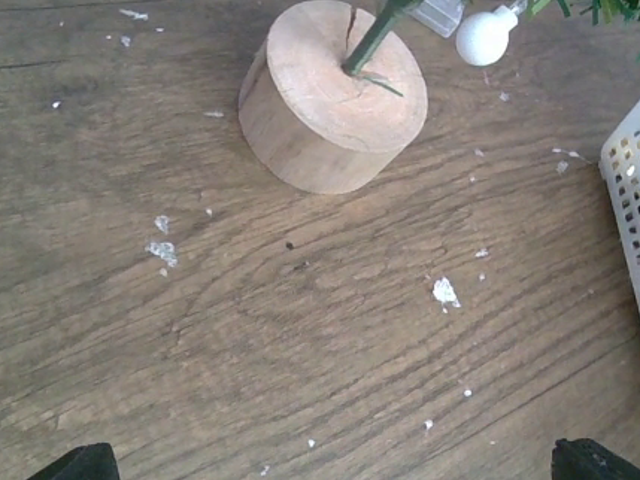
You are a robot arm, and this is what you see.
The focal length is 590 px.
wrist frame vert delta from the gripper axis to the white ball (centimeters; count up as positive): 5.9
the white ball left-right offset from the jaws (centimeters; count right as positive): 4.4
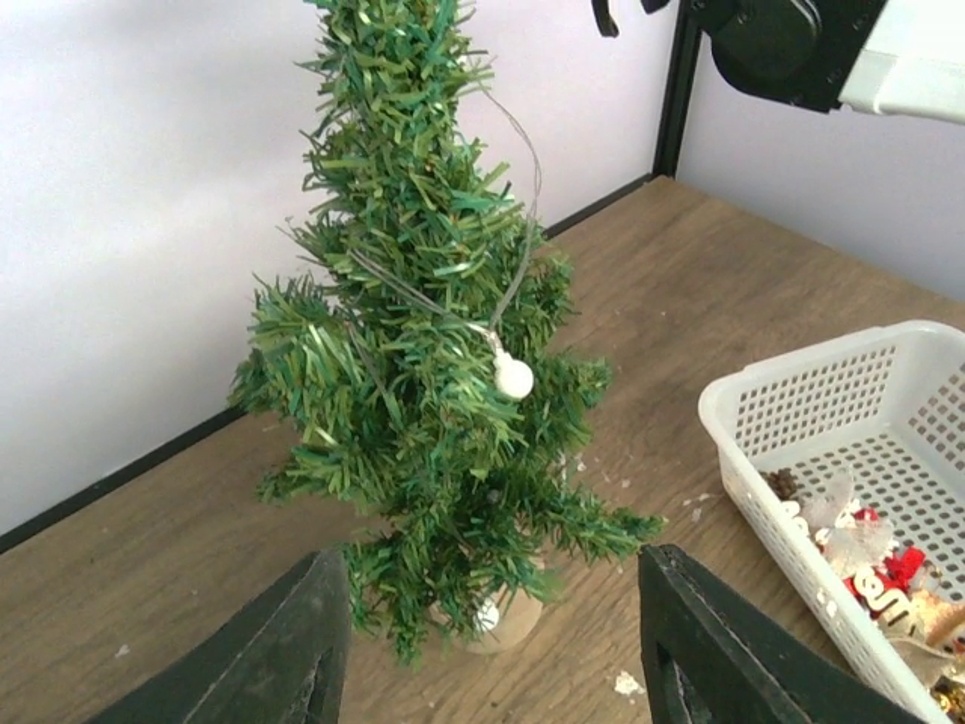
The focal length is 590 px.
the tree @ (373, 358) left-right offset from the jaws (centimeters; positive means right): -4.9
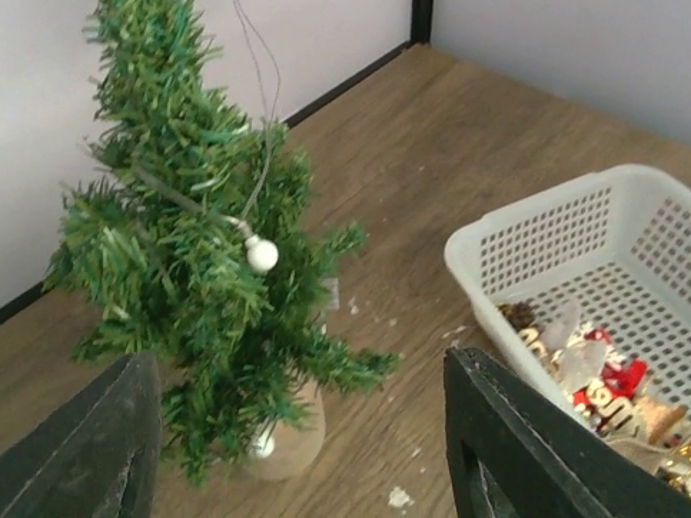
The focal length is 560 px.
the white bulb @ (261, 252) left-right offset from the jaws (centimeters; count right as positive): -1.9
